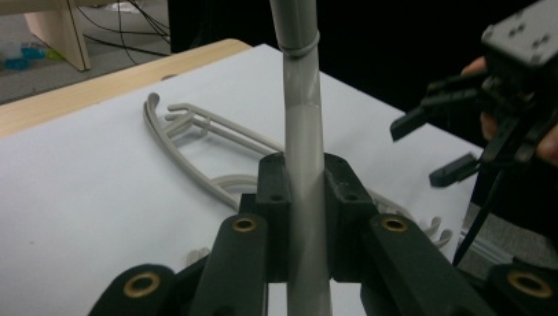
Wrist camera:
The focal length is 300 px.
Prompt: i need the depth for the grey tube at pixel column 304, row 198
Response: 9.3 centimeters

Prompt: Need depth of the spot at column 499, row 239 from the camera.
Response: 112.0 centimeters

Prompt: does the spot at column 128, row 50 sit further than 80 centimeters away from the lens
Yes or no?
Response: Yes

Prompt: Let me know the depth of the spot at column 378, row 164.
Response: 45.3 centimeters

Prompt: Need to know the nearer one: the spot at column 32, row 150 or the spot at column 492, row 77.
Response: The spot at column 492, row 77

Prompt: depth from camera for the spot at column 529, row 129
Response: 25.6 centimeters

